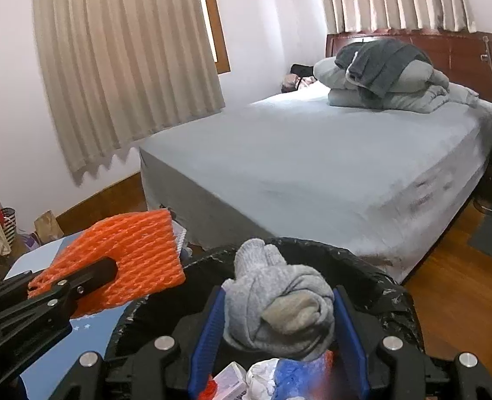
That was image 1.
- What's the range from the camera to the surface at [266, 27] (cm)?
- Around 252.5 cm.
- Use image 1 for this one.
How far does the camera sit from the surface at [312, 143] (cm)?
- Around 88.8 cm.
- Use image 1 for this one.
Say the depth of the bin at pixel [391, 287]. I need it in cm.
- Around 22.7 cm.
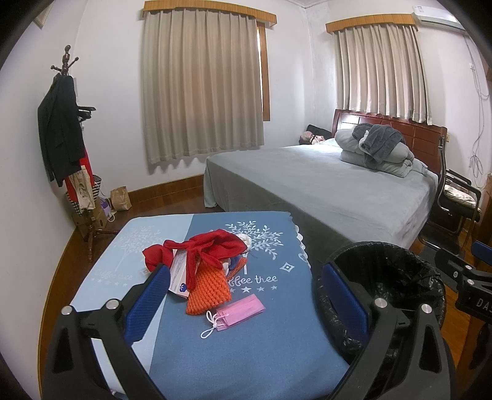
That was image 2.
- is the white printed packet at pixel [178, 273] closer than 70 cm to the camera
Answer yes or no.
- Yes.
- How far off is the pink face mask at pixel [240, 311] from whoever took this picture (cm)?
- Around 29.5 cm.
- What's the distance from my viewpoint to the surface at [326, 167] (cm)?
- Around 137.4 cm.
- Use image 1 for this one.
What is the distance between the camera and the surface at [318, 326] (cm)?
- Around 9.8 cm.
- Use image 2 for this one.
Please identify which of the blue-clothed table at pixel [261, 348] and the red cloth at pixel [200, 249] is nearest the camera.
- The blue-clothed table.
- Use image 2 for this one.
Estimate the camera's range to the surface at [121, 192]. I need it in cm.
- Around 182.3 cm.
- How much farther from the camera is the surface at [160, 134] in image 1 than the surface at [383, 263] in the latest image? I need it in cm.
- 127.3 cm.
